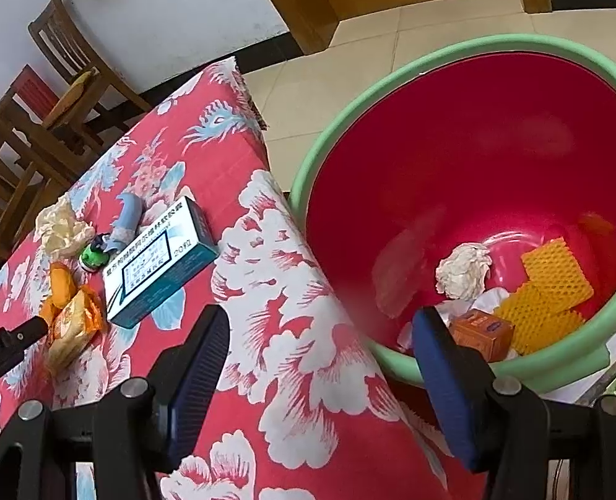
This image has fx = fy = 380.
From the white paper ball located at column 461, row 270, how far is the small orange box located at column 481, row 331?
Approx. 9.6 cm.

From point column 220, row 104, how far is point column 132, row 271?
Approx. 18.6 cm.

From point column 581, row 393, how far is point column 451, row 346?
Approx. 33.7 cm.

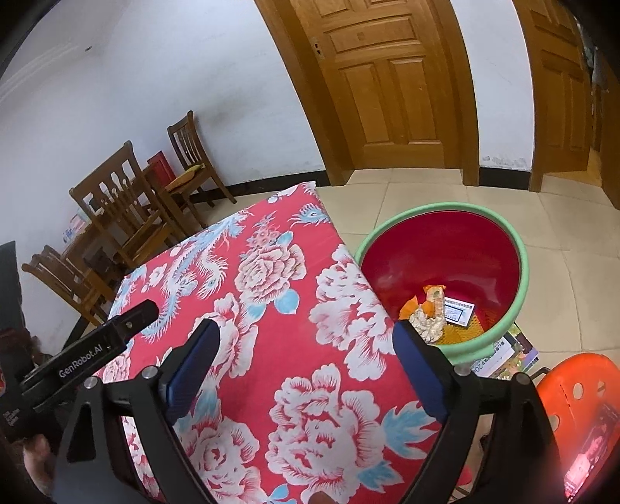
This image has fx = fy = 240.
From point column 438, row 424, how far is the red basin located at column 500, row 223?
Approx. 27.0 cm.

From point column 140, row 161, how far is point column 425, row 392?
Approx. 332.6 cm.

From point column 279, row 268, how far is point column 290, row 113?
Approx. 133.8 cm.

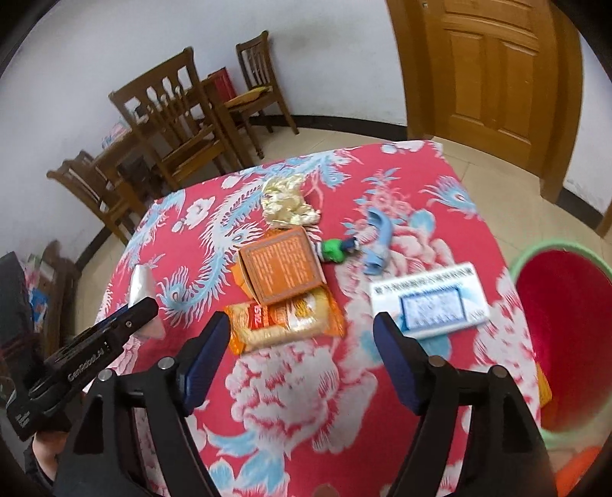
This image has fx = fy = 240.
From the noodle packet located at column 283, row 319, how far is the orange box located at column 281, row 268?
Approx. 4.2 cm.

From point column 275, row 316, how far is the crumpled pale wrapper located at column 287, row 201?
Approx. 11.7 cm.

From point column 209, row 202, how far is point column 275, row 295?
Approx. 26.5 cm.

